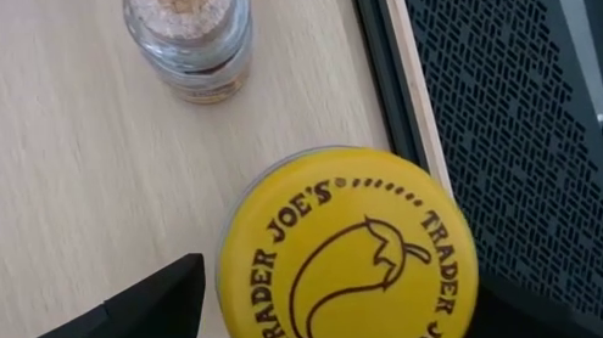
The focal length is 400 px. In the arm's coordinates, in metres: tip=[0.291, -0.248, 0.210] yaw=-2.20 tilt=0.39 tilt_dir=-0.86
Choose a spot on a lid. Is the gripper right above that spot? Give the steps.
Lid: at (347, 282)
Going straight down, the gripper lands at: (323, 273)
Offset right in the image ≈ -0.004 m
Offset up in the image ≈ 0.005 m, ignoring height (the point only appears below the landing spot because of the viewpoint)
Image right, in the arm's axes = (cos(yaw), sin(yaw)) = (cos(-2.20), sin(-2.20)) = (-0.589, -0.808)
Image up, in the arm's axes = (-sin(yaw), cos(yaw)) = (0.808, -0.589)
Move = offset right × image right + offset up × image up = -0.004 × (-0.589, -0.808) + 0.005 × (0.808, -0.589) = (0.006, 0.000) m
Target = tip + move = (0.291, -0.248) + (0.006, 0.000) = (0.297, -0.248) m
Length of the move = √(0.006² + 0.000²) = 0.006 m
Lined up (within 0.02 m)? 0.006 < 0.02, so yes
